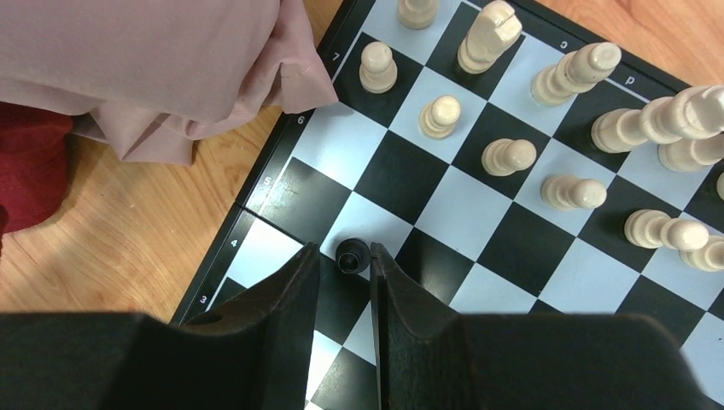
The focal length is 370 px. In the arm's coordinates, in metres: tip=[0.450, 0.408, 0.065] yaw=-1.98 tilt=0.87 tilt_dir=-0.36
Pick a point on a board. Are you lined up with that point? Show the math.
Board: pixel (353, 178)
Where the gripper would land if it went straight down: (346, 247)
Offset right in the image ≈ 0.002 m
Offset up in the image ≈ 0.030 m
Image right, in the arm's axes = (cos(yaw), sin(yaw)) = (cos(-1.98), sin(-1.98)) = (-0.398, -0.917)
Image up, in the arm's axes = (-sin(yaw), cos(yaw)) = (0.917, -0.398)
Move = offset right × image right + offset up × image up = 0.002 × (-0.398, -0.917) + 0.030 × (0.917, -0.398) = (0.027, -0.014) m
Goal = tip + move = (0.450, 0.408) + (0.027, -0.014) = (0.477, 0.394) m
Distance to move = √(0.027² + (-0.014)²) = 0.030 m
Lined up (within 0.02 m)? 0.030 ≥ 0.02, so no
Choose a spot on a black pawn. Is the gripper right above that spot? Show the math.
Black pawn: pixel (353, 256)
Where the gripper would land if it went straight down: (346, 247)
Offset right in the image ≈ 0.003 m
Offset up in the image ≈ -0.004 m
Image right, in the arm's axes = (cos(yaw), sin(yaw)) = (cos(-1.98), sin(-1.98)) = (-0.398, -0.917)
Image up, in the arm's axes = (-sin(yaw), cos(yaw)) = (0.917, -0.398)
Move = offset right × image right + offset up × image up = 0.003 × (-0.398, -0.917) + (-0.004) × (0.917, -0.398) = (-0.005, -0.001) m
Goal = tip + move = (0.450, 0.408) + (-0.005, -0.001) = (0.445, 0.407) m
Distance to move = √((-0.005)² + (-0.001)²) = 0.005 m
Lined up (within 0.02 m)? 0.005 < 0.02, so yes
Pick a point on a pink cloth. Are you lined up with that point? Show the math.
Pink cloth: pixel (172, 67)
Where the gripper would land if it went straight down: (346, 247)
Offset right in the image ≈ -0.034 m
Offset up in the image ≈ 0.050 m
Image right, in the arm's axes = (cos(yaw), sin(yaw)) = (cos(-1.98), sin(-1.98)) = (-0.398, -0.917)
Image up, in the arm's axes = (-sin(yaw), cos(yaw)) = (0.917, -0.398)
Move = offset right × image right + offset up × image up = -0.034 × (-0.398, -0.917) + 0.050 × (0.917, -0.398) = (0.059, 0.011) m
Goal = tip + move = (0.450, 0.408) + (0.059, 0.011) = (0.509, 0.419) m
Distance to move = √(0.059² + 0.011²) = 0.060 m
Lined up (within 0.02 m)? 0.060 ≥ 0.02, so no
